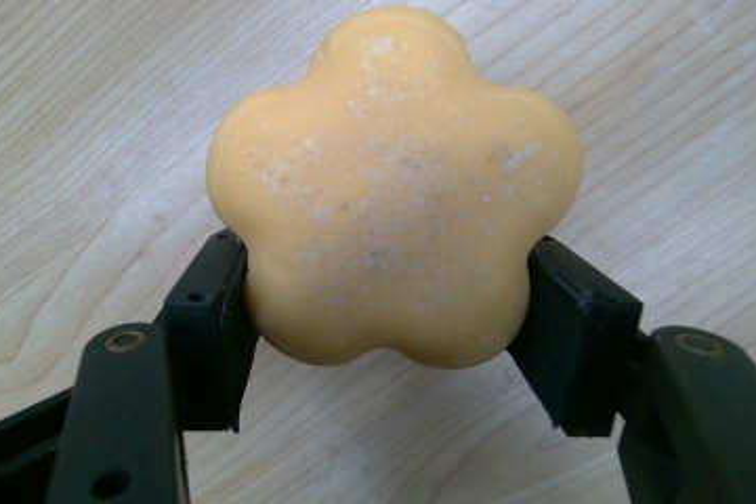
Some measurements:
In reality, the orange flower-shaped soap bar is 5.2 cm wide.
